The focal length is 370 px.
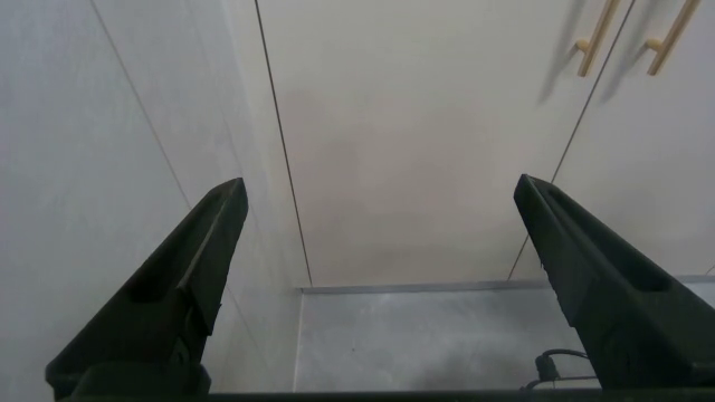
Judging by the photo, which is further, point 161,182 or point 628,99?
point 628,99

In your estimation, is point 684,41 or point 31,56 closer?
point 31,56

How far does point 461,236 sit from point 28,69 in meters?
0.596

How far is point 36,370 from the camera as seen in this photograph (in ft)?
0.455

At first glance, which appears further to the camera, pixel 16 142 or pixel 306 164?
pixel 306 164

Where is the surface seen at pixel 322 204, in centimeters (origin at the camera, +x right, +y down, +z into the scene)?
(-5.7, -0.1, 58.3)

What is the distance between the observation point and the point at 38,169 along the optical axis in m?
0.140

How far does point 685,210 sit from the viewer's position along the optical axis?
0.570 m

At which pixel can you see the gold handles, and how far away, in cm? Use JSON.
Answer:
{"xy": [666, 50], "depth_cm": 38.8}

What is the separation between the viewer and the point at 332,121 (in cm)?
47.4

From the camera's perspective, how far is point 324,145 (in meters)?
0.502

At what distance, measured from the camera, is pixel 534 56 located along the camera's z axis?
15.87 inches

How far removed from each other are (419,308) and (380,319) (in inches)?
3.68

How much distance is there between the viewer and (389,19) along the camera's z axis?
380mm

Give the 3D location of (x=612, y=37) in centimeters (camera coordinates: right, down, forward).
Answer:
(26.8, -17.8, 38.3)

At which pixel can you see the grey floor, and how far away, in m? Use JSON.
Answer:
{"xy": [413, 335], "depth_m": 0.786}

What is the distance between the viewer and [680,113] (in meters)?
0.450

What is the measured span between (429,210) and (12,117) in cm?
52.0

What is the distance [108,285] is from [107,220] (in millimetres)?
32
